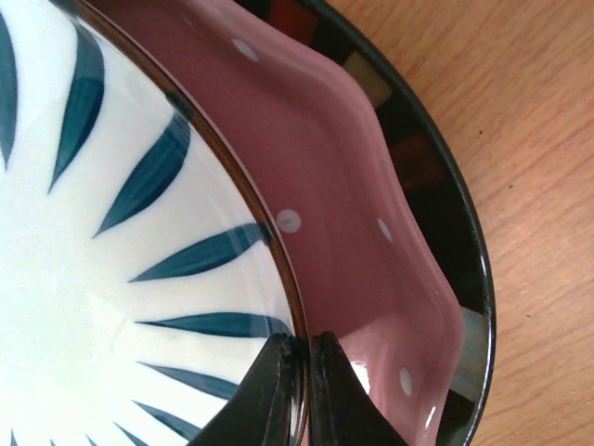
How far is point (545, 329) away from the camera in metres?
0.111

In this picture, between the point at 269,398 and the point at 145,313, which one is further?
the point at 145,313

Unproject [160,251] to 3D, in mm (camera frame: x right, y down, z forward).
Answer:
(-41, 9, 109)

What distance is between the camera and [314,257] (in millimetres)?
110

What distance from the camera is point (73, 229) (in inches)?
4.39

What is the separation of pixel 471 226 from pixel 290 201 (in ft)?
0.169

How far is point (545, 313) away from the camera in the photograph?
0.110 meters

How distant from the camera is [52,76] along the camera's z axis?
9.6 centimetres

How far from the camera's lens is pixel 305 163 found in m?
0.104

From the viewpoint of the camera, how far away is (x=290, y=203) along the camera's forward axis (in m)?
0.107

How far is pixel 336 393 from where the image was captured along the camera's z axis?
61 millimetres

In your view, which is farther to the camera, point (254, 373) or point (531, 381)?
point (531, 381)

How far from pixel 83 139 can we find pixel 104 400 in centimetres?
8.9

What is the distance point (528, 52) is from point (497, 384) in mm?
103

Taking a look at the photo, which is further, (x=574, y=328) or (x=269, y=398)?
(x=574, y=328)

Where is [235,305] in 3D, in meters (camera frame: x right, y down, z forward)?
(-0.018, 0.025, 0.109)

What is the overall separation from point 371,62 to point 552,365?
10.9cm
